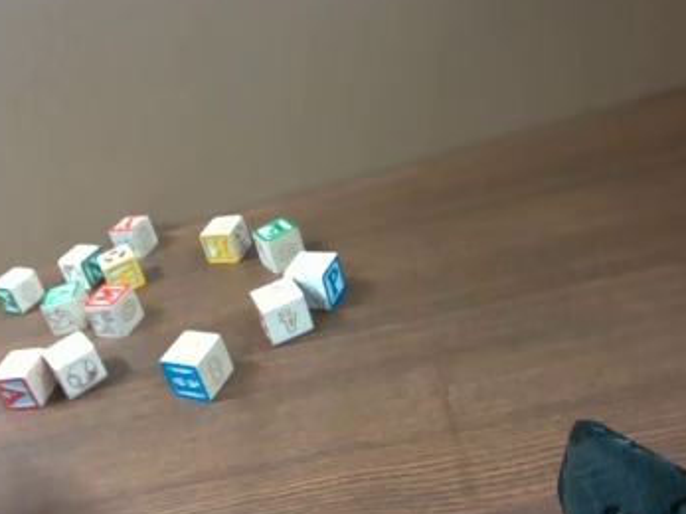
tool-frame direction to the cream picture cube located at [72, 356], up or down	down
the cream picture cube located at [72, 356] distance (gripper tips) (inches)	14.5
